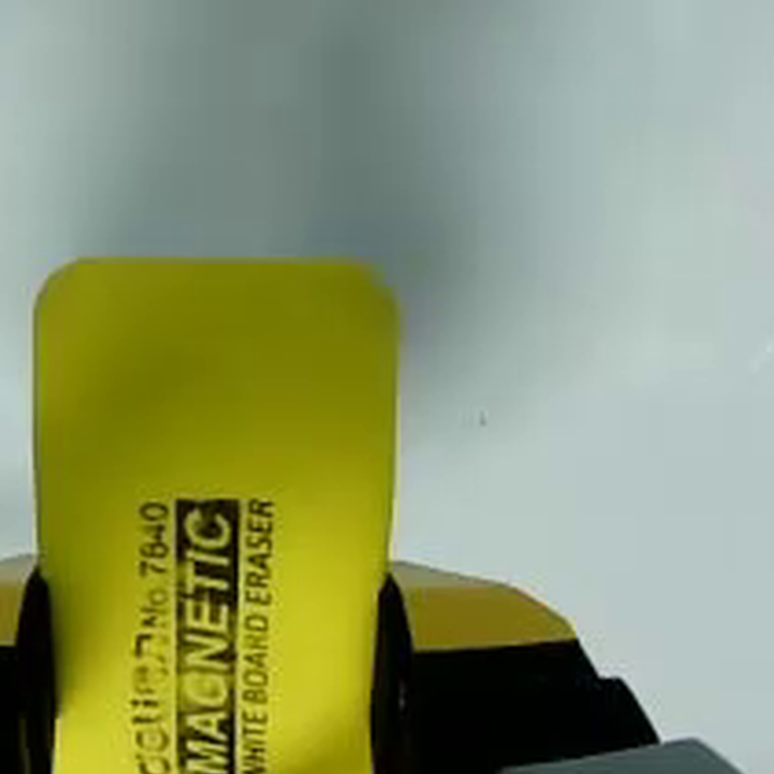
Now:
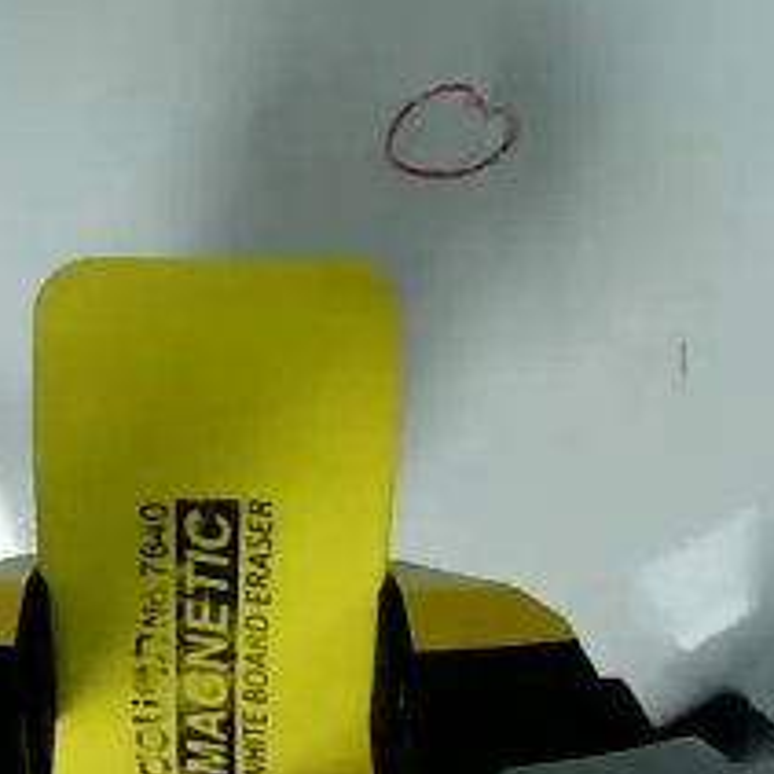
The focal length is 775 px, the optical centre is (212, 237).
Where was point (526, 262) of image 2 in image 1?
out of view
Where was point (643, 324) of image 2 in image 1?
out of view
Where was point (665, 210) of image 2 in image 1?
out of view
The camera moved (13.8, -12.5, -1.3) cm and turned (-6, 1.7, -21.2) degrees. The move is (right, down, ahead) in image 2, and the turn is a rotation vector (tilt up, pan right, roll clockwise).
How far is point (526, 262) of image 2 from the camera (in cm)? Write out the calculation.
Same point in image 1: out of view, so can't triangulate
Depth by eye: about 21.3 cm
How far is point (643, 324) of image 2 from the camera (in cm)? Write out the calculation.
Same point in image 1: out of view, so can't triangulate
Depth by eye: about 21.7 cm
